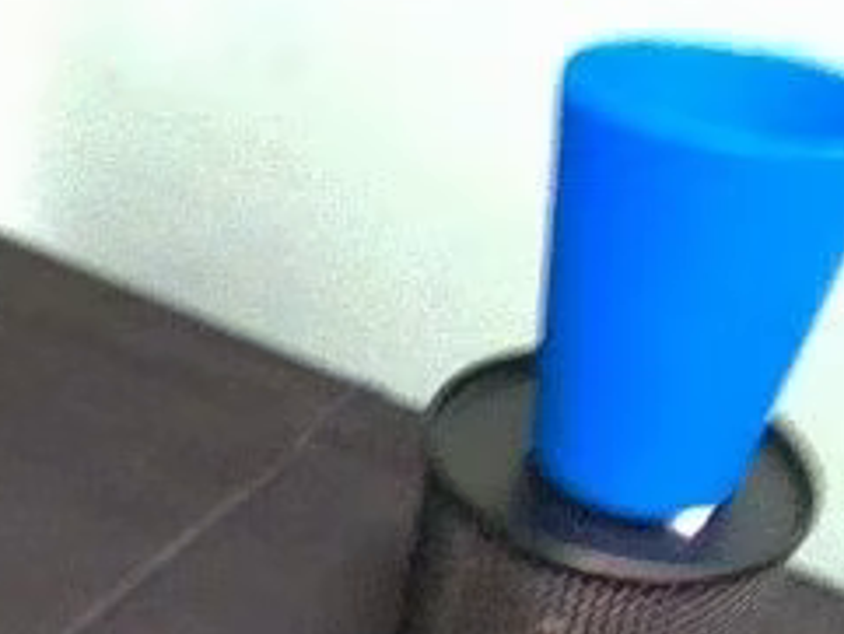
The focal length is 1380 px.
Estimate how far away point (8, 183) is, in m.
1.003
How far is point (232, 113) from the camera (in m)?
0.839
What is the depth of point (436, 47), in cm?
72.9
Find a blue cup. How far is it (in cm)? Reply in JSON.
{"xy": [712, 169], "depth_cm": 23.1}
